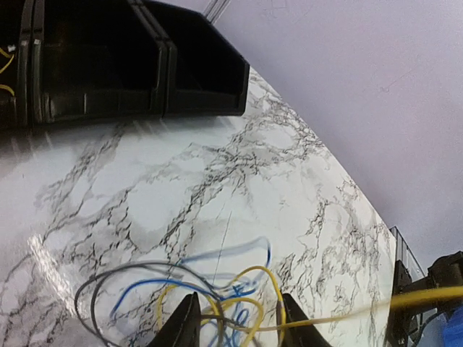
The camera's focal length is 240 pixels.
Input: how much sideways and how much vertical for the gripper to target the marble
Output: The planar move that aligns the end effector with the marble is 106mm to the left and 2mm up.
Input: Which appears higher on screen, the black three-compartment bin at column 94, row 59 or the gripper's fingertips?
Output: In the image, the black three-compartment bin at column 94, row 59 appears higher than the gripper's fingertips.
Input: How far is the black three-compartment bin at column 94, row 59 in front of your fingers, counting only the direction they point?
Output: The black three-compartment bin at column 94, row 59 lies ahead of the gripper tips, along the gripper axis, by 219mm.
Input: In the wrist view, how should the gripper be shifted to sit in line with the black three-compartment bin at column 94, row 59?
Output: Aligning the claw with the black three-compartment bin at column 94, row 59 in the tool frame takes 177mm to the left and 119mm up.
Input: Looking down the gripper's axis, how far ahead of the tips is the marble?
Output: Ignoring sideways offset, the marble is ahead of the fingertips along the approach axis by 87mm.
